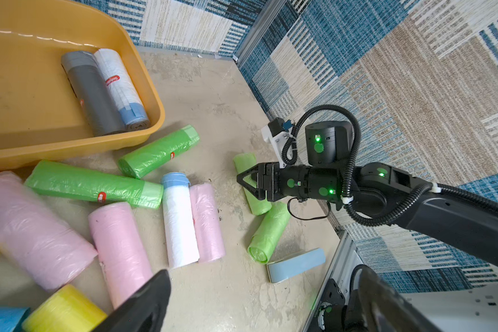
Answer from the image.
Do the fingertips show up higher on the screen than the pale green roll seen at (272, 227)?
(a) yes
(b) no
(b) no
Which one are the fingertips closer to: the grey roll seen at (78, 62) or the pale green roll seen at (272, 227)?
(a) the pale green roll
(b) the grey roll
(a) the pale green roll
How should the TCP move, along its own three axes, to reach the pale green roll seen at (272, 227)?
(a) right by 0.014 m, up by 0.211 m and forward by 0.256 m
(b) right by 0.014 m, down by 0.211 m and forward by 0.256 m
(b) right by 0.014 m, down by 0.211 m and forward by 0.256 m
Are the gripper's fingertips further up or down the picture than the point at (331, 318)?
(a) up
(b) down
(a) up
